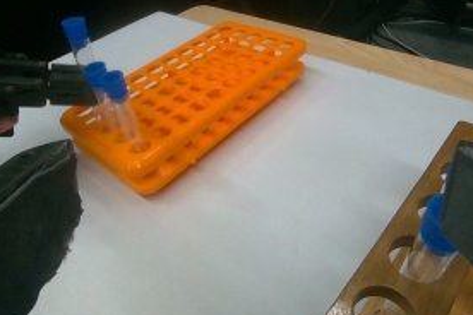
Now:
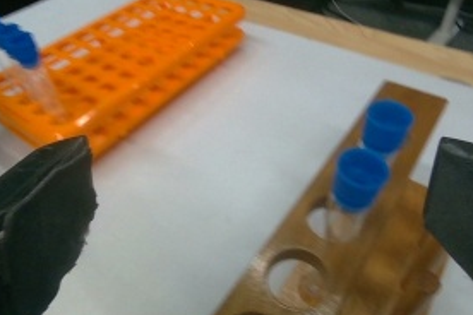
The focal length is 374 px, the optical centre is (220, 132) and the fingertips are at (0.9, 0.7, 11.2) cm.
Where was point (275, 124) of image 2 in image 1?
[338, 156]
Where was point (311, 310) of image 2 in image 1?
out of view
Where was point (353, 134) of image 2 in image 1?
[431, 174]
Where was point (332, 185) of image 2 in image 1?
[420, 225]
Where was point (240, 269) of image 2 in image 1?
[316, 302]
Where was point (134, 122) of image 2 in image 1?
[202, 151]
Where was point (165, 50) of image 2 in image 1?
[231, 83]
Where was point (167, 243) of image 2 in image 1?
[236, 271]
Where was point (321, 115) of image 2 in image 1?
[386, 148]
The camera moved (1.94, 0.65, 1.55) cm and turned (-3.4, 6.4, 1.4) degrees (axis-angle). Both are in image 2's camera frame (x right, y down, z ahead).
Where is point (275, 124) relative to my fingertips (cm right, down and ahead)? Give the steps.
Same point in image 1: (338, 156)
Lens distortion: small
With the camera's turn undone = (338, 156) rotated by (3.4, -6.4, -1.4) degrees = (294, 131)
Shift in x = 294 - 275 = 19 px
Pixels from centre = 294 - 220 = 74 px
Depth = (focal length · move right - pixels from centre · move ahead) / shift = (374 · 1.94 - 74 · 1.55) / 19 = (725.56 - 114.7) / 19 = 610.86 / 19 = 32.2 cm
Right of the camera = (x - centre x) · depth / focal length = (275 - 220) · 32.2 / 374 = 4.7 cm
Down from the camera = (y - centre y) · depth / focal length = (124 - 132) · 32.2 / 374 = -0.7 cm
From the fingertips = (right, down, depth) - fingertips = (4.7, -0.7, 32.2) - (0.9, 0.7, 11.2) = (3.8, -1.4, 21.0) cm
Would the fingertips close on that exact spot? no
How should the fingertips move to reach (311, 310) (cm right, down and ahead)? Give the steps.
Same point in image 1: out of view, so can't triangulate
Depth by eye ≈ 12.6 cm
Right of the camera = (x - centre x) · depth / focal length = (311 - 220) · 12.6 / 374 = 3.1 cm
Down from the camera = (y - centre y) · depth / focal length = (310 - 132) · 12.6 / 374 = 6.0 cm
From the fingertips = (right, down, depth) - fingertips = (3.1, 6.0, 12.6) - (0.9, 0.7, 11.2) = (2.2, 5.3, 1.4) cm
Would the fingertips close on that exact spot? no
